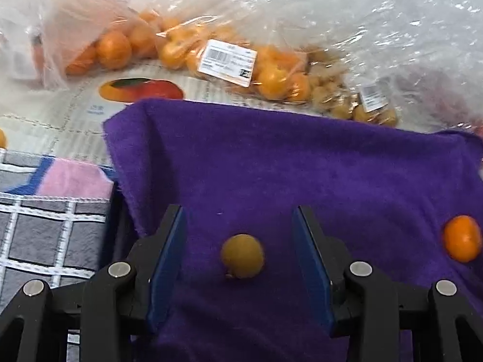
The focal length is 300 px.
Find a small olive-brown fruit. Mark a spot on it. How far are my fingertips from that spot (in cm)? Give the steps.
Where the fingertips would meet: at (238, 215), depth ≈ 13.1 cm
Small olive-brown fruit: at (242, 255), depth ≈ 15.2 cm
Ahead = object depth - fingertip depth = 15.2 - 13.1 = 2.1 cm
Right of the fingertips ≈ 0.2 cm
Down from the fingertips ≈ 2.9 cm
Straight-line distance = sqrt(ahead^2 + right^2 + down^2) = sqrt(2.1^2 + 0.2^2 + 2.9^2) = 3.6 cm
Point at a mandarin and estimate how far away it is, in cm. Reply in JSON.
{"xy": [461, 236], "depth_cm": 17.7}
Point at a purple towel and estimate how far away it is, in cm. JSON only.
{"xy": [293, 169], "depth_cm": 23.3}
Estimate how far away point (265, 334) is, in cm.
13.6
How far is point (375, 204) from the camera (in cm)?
22.1
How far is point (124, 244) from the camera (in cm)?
14.6
